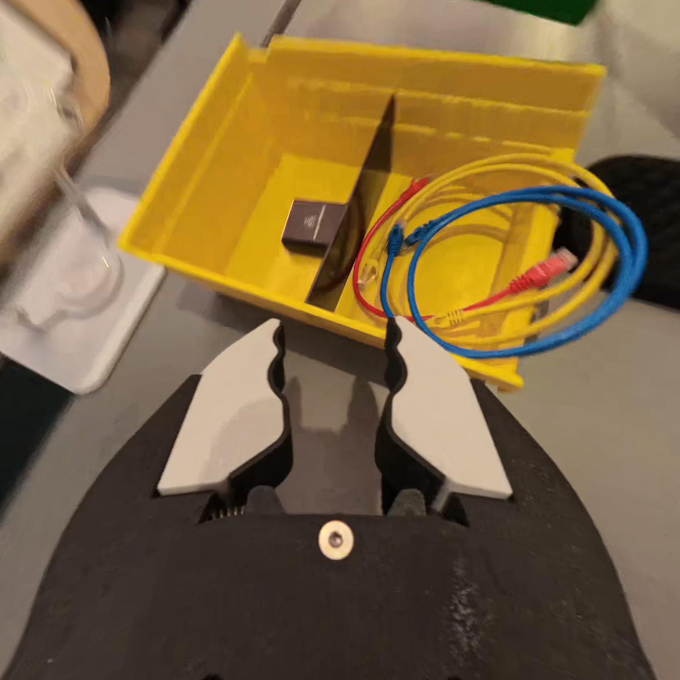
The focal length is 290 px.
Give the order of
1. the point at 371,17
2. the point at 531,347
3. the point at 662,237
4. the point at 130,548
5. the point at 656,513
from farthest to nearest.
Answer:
the point at 371,17, the point at 662,237, the point at 656,513, the point at 531,347, the point at 130,548

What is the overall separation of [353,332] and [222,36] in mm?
504

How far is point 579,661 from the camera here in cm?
3.8

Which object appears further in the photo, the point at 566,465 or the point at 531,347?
the point at 566,465

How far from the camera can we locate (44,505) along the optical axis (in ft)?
0.90

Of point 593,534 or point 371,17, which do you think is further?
point 371,17

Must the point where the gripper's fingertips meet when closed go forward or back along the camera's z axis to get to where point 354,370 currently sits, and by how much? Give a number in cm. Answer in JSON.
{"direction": "forward", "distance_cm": 11.9}

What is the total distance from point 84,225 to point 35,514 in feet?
1.04

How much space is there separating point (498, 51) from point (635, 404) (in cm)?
39.5

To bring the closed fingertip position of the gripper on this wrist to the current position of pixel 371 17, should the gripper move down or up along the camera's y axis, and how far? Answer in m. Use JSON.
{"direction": "up", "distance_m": 0.409}

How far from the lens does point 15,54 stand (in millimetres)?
179

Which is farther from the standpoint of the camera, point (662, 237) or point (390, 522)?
point (662, 237)

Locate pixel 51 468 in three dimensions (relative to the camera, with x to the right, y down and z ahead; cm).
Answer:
(-28.5, 12.7, 28.2)

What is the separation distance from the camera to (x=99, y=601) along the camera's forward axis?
0.04 m

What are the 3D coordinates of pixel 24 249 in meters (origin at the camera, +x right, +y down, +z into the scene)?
(-0.407, -0.116, 0.368)

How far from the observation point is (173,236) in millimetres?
241

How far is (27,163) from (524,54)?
47.5 cm

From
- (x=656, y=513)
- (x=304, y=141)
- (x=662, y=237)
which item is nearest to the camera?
(x=656, y=513)

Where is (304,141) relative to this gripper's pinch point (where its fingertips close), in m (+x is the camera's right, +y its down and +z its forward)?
(-0.038, -0.206, 0.165)

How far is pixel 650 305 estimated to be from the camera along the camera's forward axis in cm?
23.9

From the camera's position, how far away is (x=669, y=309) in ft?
0.77

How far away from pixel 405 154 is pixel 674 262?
241 mm

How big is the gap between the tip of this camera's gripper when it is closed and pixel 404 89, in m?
0.22

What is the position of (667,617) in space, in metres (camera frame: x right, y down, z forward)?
(0.221, 0.187, 0.193)

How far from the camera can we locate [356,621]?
1.60 inches

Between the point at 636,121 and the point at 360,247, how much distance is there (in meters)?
0.29

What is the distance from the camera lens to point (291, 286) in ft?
0.96
